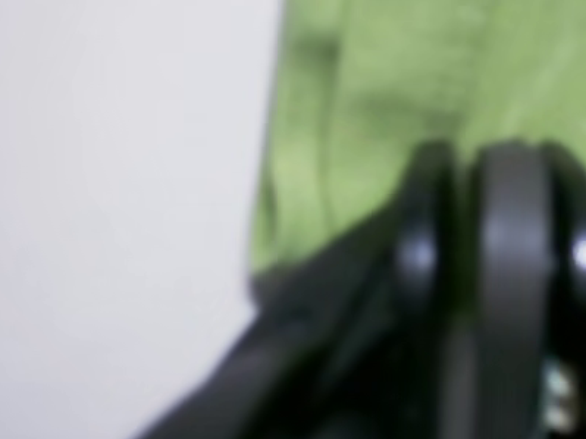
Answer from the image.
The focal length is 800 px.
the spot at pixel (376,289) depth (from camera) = 0.096 m
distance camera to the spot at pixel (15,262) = 0.142 m
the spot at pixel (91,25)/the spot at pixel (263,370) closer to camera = The spot at pixel (263,370)
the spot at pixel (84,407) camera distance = 0.148 m
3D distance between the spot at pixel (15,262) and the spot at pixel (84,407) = 0.028 m
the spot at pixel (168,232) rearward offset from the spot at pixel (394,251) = 0.037 m
